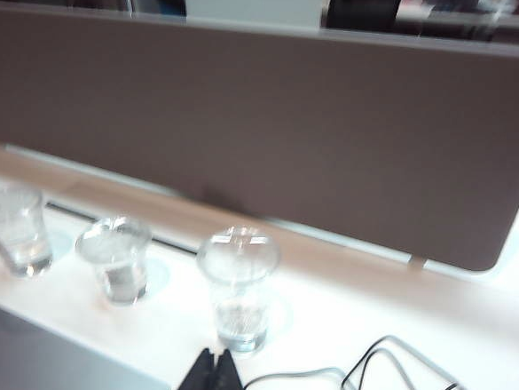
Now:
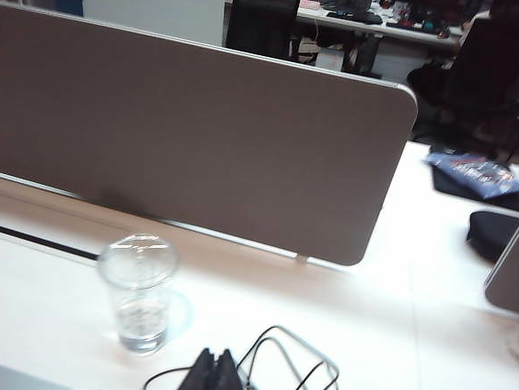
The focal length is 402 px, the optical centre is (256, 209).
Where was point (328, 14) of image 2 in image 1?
[433, 9]
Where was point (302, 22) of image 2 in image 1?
[405, 21]
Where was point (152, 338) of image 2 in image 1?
[251, 338]
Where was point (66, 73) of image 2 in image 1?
[171, 70]
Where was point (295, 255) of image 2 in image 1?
[409, 259]
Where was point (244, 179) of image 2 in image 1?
[349, 171]
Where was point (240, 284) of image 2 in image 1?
[345, 288]
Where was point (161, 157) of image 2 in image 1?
[261, 151]
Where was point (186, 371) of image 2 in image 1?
[288, 379]
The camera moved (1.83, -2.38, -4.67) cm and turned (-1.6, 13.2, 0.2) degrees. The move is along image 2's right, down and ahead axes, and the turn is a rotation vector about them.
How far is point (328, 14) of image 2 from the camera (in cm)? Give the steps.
Match in image 1: (433, 9)
Lens distortion: small
Corrected for the turn = (433, 9) rotated by (1.6, -13.2, -0.2) degrees = (332, 9)
Disparity in y = 9 − 14 = -5 px, too small to triangulate
Depth by eye ≈ 296.5 cm
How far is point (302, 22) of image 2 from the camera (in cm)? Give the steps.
Match in image 1: (405, 21)
Lens distortion: small
Corrected for the turn = (405, 21) rotated by (1.6, -13.2, -0.2) degrees = (307, 18)
Disparity in x = 307 − 302 = 5 px, too small to triangulate
Depth by eye ≈ 311.3 cm
